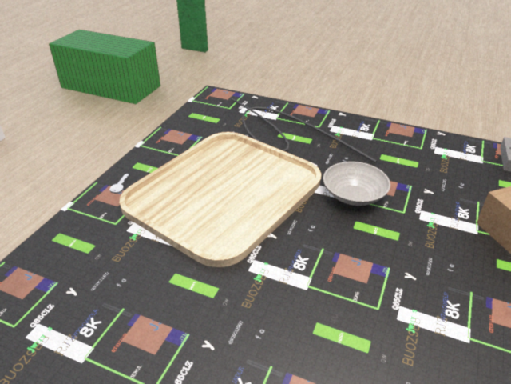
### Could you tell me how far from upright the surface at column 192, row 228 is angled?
90°

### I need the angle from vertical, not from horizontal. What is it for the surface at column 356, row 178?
50°

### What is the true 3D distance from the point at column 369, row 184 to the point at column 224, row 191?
242 mm

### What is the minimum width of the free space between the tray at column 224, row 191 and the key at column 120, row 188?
17 mm

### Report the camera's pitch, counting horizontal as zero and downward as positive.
38°

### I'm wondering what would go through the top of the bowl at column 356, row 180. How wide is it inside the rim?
102 mm

